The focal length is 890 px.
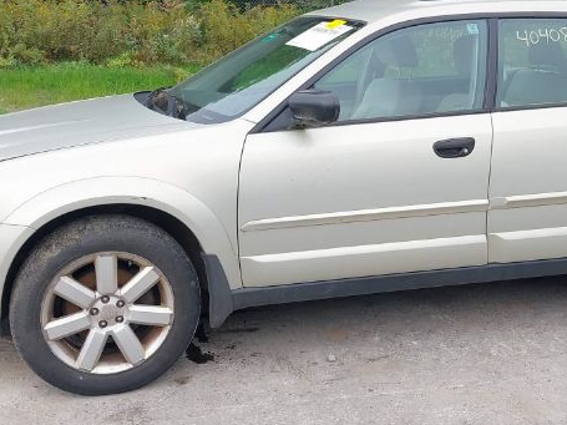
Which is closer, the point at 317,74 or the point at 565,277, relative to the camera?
the point at 317,74

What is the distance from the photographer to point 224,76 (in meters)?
4.68

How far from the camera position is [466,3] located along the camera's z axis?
4.38 m

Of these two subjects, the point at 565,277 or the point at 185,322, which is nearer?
the point at 185,322

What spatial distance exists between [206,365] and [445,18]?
2027 mm

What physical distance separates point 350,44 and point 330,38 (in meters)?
0.18

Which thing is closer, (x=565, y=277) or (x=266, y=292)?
(x=266, y=292)

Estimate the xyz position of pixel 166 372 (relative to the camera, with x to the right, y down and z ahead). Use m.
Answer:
(-0.52, 0.71, 4.06)

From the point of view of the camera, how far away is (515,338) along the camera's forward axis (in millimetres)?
4455

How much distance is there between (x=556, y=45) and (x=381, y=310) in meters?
1.68

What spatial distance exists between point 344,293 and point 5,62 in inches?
372

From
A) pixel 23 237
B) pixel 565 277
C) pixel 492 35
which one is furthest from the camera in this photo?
pixel 565 277

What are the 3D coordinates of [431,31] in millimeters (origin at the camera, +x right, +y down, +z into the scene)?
(731, -891, 4315)

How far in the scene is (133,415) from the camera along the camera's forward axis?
12.3ft

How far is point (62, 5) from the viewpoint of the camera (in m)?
13.8

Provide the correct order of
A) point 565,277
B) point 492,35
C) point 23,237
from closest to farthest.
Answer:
point 23,237 < point 492,35 < point 565,277

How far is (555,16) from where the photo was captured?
4459 mm

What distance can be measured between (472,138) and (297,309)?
140 centimetres

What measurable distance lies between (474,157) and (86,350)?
76.2 inches

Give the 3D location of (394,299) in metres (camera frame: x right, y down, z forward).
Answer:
(0.62, 0.49, 4.99)

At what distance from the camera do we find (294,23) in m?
5.00

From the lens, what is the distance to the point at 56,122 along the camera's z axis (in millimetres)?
4356

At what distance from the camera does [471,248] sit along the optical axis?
4.26m
